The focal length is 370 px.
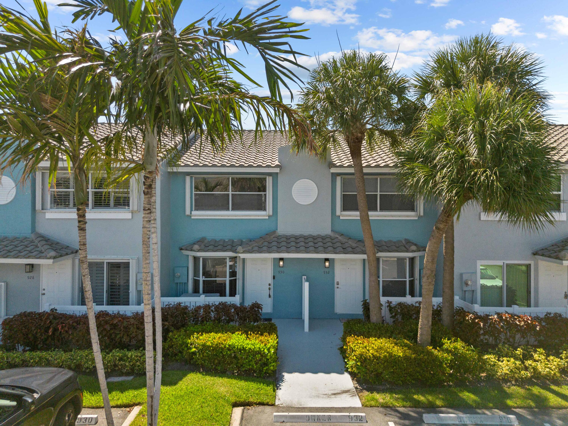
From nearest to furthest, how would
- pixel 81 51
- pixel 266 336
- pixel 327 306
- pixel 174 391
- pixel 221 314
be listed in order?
pixel 81 51 < pixel 174 391 < pixel 266 336 < pixel 221 314 < pixel 327 306

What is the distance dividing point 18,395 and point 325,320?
385 inches

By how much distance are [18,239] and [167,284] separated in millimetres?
5133

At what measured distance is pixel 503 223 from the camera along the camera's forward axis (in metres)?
13.0

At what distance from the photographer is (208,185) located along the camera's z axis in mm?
14039

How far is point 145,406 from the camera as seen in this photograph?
7.32m

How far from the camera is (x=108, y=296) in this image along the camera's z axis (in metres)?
13.0

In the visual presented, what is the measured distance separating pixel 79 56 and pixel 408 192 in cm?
765

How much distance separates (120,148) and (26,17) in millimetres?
2393

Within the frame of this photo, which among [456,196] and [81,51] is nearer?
[81,51]

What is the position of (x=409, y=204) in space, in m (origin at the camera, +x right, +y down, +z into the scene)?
(4.74, -0.30, 14.09)

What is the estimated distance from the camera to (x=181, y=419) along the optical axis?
6.79 metres

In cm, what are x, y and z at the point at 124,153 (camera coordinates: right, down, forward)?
(-288, -107, 672)

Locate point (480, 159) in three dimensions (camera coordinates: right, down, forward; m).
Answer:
(4.06, -1.11, 7.70)

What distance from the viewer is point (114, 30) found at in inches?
205

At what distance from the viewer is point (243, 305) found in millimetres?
13500

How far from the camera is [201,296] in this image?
1220 centimetres

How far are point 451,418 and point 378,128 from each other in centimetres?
711

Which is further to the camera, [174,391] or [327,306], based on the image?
[327,306]

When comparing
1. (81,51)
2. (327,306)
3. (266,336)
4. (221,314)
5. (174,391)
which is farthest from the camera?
(327,306)

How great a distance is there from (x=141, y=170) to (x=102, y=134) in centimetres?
966

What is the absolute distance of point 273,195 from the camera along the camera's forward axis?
14.0 m

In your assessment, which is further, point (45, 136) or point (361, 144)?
point (361, 144)
